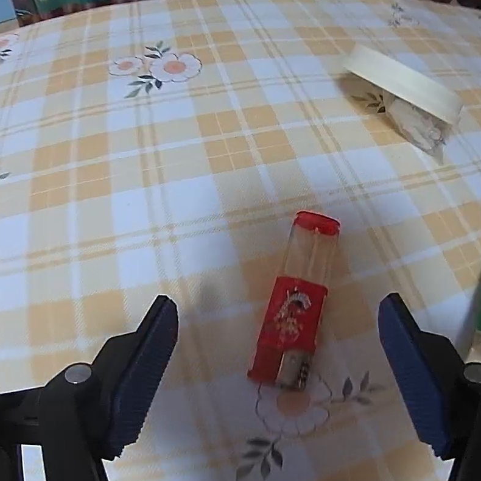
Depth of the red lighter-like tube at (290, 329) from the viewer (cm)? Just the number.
14.5
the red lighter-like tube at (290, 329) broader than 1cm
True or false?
True
